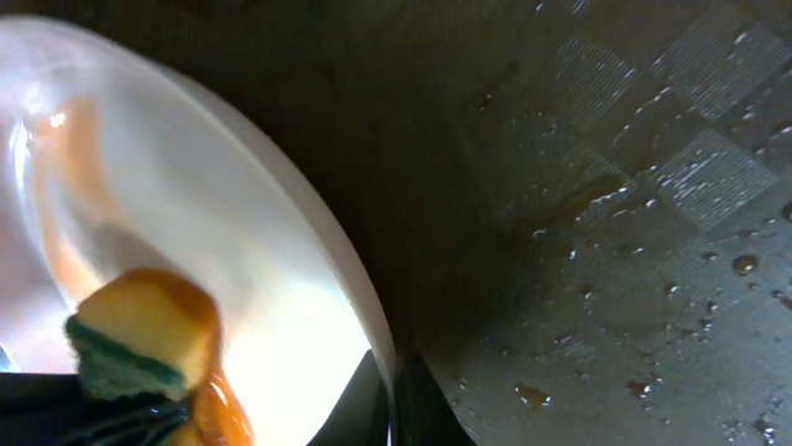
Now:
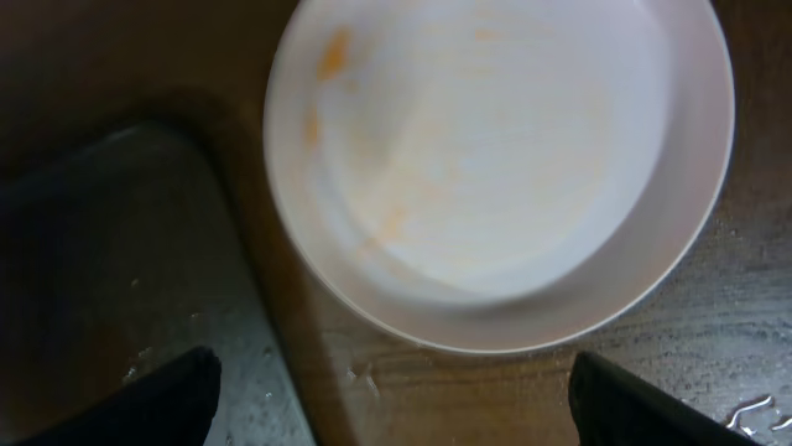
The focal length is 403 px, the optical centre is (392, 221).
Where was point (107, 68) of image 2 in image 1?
out of view
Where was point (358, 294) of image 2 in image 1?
out of view
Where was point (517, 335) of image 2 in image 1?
out of view
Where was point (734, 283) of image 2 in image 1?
out of view
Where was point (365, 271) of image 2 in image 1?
out of view
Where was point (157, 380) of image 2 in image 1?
on the gripper
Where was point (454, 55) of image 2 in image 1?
out of view
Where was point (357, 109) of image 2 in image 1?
out of view
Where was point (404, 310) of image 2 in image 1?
out of view
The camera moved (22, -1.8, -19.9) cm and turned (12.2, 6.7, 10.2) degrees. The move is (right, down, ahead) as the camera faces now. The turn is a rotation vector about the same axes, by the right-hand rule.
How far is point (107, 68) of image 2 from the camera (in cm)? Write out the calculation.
Same point in image 1: out of view, so can't triangulate
Depth by eye ~ 24.7 cm
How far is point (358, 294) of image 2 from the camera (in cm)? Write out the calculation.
Same point in image 1: out of view, so can't triangulate
Depth by eye ~ 21.0 cm
